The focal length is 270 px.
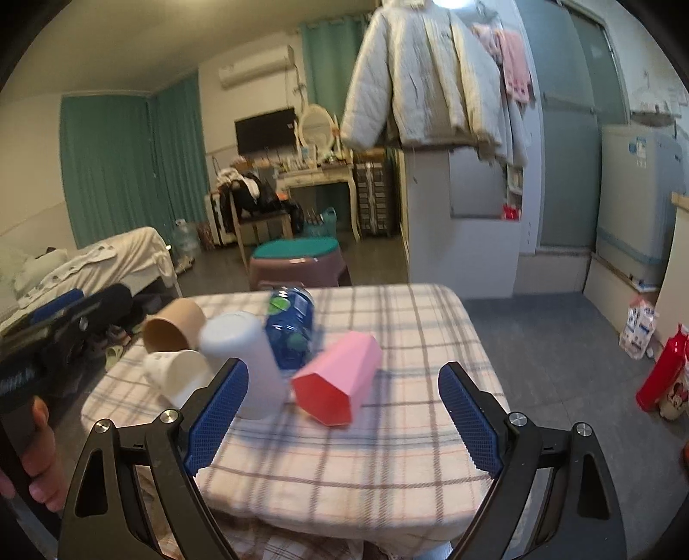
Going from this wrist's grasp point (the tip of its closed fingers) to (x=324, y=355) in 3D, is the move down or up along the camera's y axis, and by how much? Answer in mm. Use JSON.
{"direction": "down", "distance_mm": 28}

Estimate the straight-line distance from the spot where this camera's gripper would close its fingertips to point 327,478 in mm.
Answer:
138

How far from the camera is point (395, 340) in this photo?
1.142 ft

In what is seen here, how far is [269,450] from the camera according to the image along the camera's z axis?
8.44 inches

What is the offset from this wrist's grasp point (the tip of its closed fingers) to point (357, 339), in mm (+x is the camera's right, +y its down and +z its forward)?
(13, 17, 150)

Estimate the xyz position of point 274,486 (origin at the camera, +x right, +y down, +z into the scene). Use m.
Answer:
(-0.061, 0.171, 0.179)

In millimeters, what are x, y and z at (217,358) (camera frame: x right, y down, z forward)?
(-115, 63, 216)

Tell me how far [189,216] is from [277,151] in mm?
1620

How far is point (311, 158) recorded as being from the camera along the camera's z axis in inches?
95.22

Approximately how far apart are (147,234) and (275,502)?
1852mm

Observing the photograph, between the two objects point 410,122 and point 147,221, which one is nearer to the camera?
point 410,122

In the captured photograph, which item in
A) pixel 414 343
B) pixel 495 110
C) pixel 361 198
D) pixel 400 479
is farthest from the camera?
pixel 361 198

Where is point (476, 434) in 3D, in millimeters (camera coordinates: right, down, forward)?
(44, 48, 70)

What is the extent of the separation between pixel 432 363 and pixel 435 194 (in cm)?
102.7

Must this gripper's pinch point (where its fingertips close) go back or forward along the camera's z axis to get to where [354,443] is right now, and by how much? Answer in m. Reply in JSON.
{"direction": "forward", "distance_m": 0.088}

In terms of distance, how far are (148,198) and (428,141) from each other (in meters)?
3.65

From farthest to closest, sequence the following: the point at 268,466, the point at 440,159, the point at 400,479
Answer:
the point at 440,159 > the point at 268,466 > the point at 400,479

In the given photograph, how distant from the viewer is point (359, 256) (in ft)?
6.95

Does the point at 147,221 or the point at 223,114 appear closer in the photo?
the point at 223,114

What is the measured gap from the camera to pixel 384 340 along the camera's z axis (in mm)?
351

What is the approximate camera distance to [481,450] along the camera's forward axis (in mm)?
65

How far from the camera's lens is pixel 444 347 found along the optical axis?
1.053 ft

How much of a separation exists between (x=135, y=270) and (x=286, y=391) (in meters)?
1.64

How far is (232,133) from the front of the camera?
99.48 inches

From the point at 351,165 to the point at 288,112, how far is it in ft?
3.30

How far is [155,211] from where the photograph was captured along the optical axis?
9.717 ft
